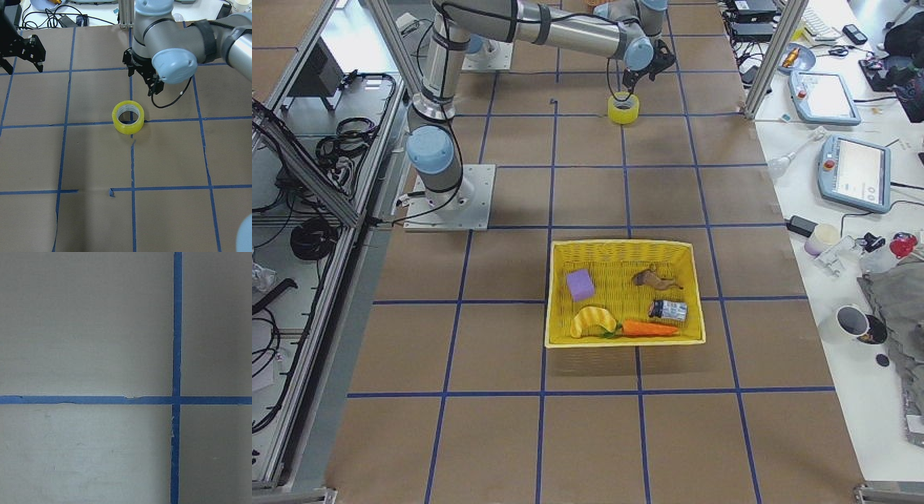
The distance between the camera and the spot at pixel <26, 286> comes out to 0.468 meters.
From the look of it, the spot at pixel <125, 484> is 0.482 meters from the camera.
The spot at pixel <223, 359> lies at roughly 0.461 meters from the camera.
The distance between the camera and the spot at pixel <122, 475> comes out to 0.481 meters.
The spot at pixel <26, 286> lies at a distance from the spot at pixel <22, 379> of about 0.112 meters.
